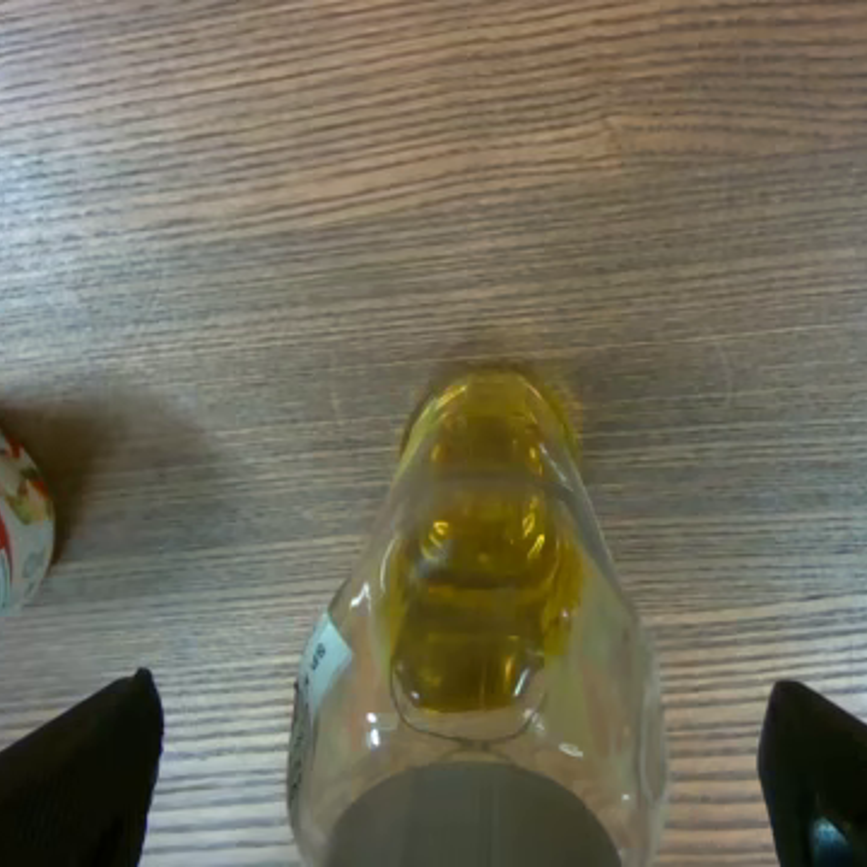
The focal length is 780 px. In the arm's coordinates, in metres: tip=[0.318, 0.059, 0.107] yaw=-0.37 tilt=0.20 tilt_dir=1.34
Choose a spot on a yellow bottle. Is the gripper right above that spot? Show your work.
Yellow bottle: pixel (480, 730)
Where the gripper would land: (457, 719)
Gap right in the image ≈ 0.002 m
Gap up in the image ≈ 0.011 m
Image right, in the arm's axes = (cos(yaw), sin(yaw)) = (cos(-0.37), sin(-0.37)) = (0.932, -0.362)
Image up, in the arm's axes = (-sin(yaw), cos(yaw)) = (0.362, 0.932)
Move = gap right * image right + gap up * image up = 0.002 * (0.932, -0.362) + 0.011 * (0.362, 0.932) = (0.006, 0.010) m
New position = tip + move = (0.318, 0.059) + (0.006, 0.010) = (0.324, 0.069) m
Distance to move = sqrt(0.006^2 + 0.010^2) = 0.012 m
Lined up (within 0.02 m)? 0.012 < 0.02, so yes
